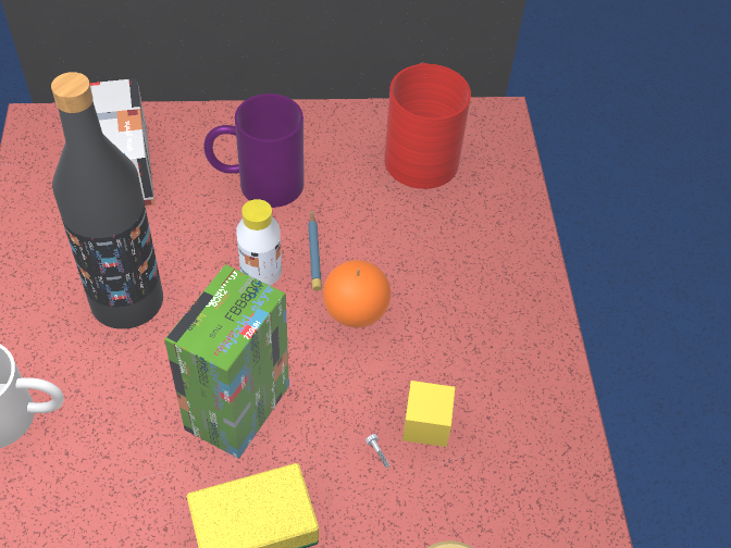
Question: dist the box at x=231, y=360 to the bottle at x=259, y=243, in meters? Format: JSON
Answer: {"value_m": 0.213}

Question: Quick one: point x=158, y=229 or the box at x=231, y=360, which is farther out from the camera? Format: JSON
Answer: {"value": "point x=158, y=229"}

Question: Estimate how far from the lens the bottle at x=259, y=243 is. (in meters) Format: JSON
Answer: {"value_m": 0.999}

